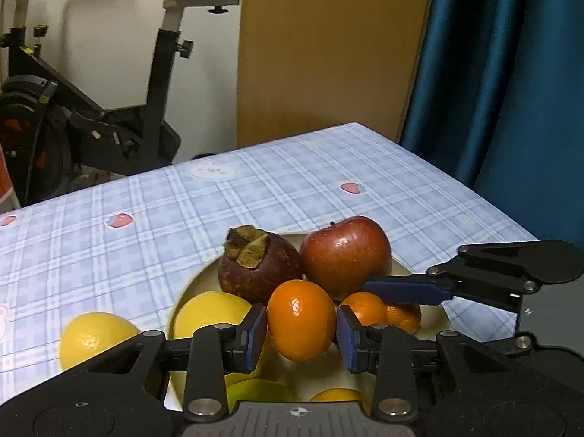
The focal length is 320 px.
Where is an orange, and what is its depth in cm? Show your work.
Location: (301, 320)
Endpoints: (301, 279), (301, 361)
Size in pixels = 361 - 279 = 82 px
Physical size: about 3.9 cm
Distance = focal length * physical size / size in pixels = 320 * 3.9 / 82 = 15.2 cm
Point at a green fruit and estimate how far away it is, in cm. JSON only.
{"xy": [256, 388], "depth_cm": 15.0}
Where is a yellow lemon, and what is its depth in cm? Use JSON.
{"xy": [90, 334], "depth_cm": 14.9}
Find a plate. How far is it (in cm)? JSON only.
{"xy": [310, 377], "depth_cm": 19.6}
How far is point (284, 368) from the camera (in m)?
0.199
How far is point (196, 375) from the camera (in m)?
0.072
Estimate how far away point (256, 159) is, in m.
0.422
